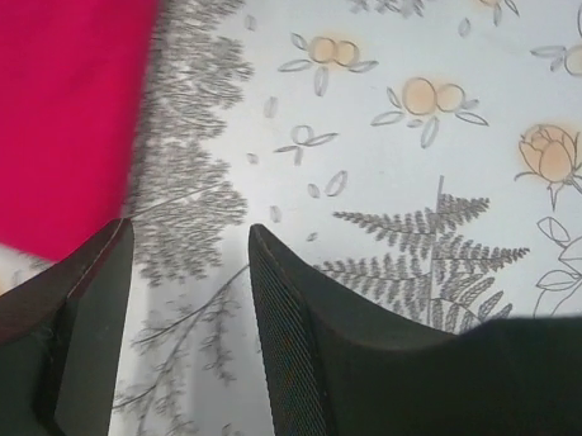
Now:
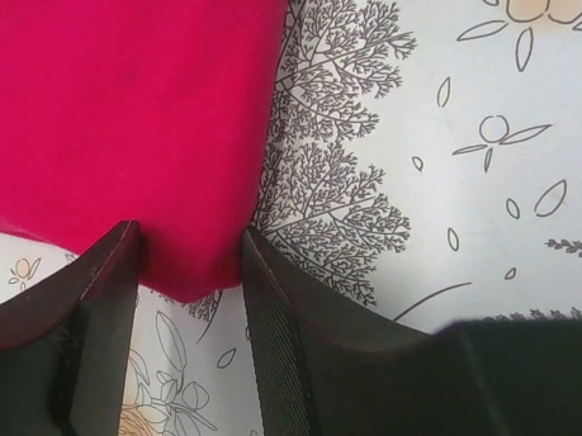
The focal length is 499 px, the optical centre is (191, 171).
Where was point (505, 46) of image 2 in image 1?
[309, 78]
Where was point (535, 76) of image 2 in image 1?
[327, 100]
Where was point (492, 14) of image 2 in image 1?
[301, 55]
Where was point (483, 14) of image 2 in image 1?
[296, 54]
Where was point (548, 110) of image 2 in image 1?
[335, 123]
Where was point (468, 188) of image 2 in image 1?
[285, 176]
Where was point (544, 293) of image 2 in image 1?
[332, 249]
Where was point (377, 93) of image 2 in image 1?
[224, 105]
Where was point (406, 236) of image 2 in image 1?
[244, 212]
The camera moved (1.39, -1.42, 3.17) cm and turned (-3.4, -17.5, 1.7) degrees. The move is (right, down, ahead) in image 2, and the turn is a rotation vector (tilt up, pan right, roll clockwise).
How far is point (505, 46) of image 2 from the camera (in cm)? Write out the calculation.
Match in image 1: (309, 78)
Lens distortion: small
Without the rotation = (309, 78) rotated by (3.4, 17.5, -1.7) degrees = (488, 26)
Parallax in y = 26 - 46 = -20 px
Pixels from centre = 26 - 171 = -145 px
Depth = (focal length · move down - pixels from centre · move ahead) / parallax = (499 · (-1.42) - (-145) · 3.17) / (-20) = (-708.58 - (-459.65)) / (-20) = -248.93 / (-20) = 12.4 cm
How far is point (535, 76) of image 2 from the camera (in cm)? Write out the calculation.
Match in image 1: (327, 100)
Lens distortion: small
Without the rotation = (327, 100) rotated by (3.4, 17.5, -1.7) degrees = (512, 49)
Parallax in y = 49 - 76 = -27 px
Pixels from centre = 49 - 171 = -122 px
Depth = (focal length · move down - pixels from centre · move ahead) / parallax = (499 · (-1.42) - (-122) · 3.17) / (-27) = (-708.58 - (-386.74)) / (-27) = -321.84 / (-27) = 11.9 cm
